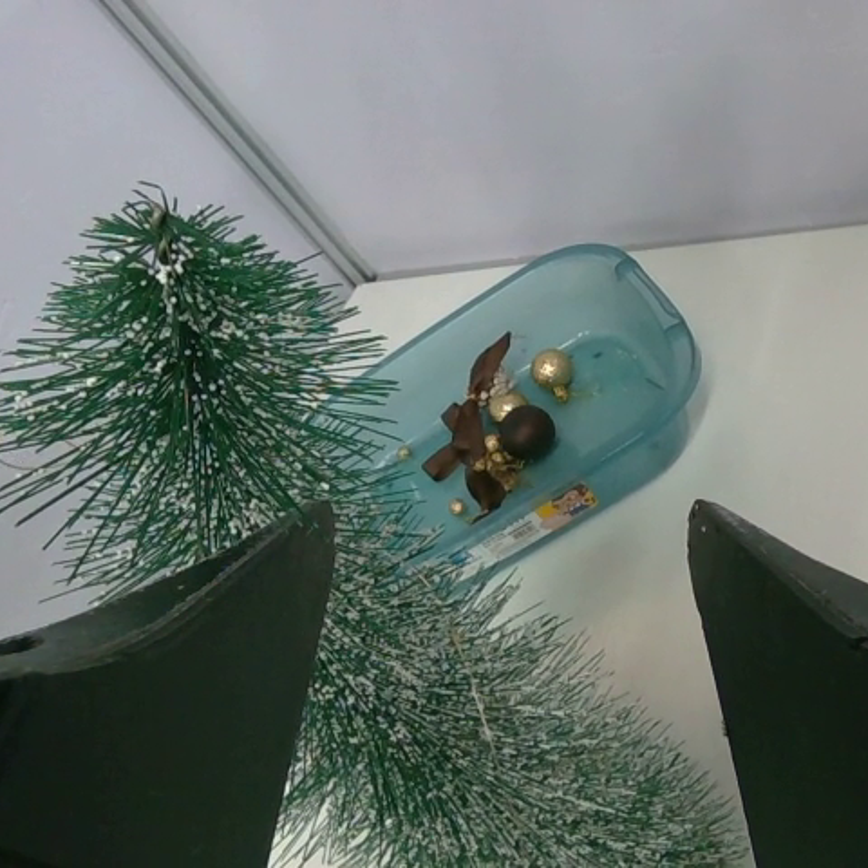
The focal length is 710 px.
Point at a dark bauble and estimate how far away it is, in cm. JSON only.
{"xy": [527, 431], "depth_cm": 58.2}
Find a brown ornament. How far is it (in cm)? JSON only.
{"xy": [471, 434], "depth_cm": 62.0}
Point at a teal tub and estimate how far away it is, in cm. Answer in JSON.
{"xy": [660, 335], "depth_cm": 52.1}
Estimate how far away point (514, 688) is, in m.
0.216
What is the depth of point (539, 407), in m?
0.643
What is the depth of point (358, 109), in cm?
73.8
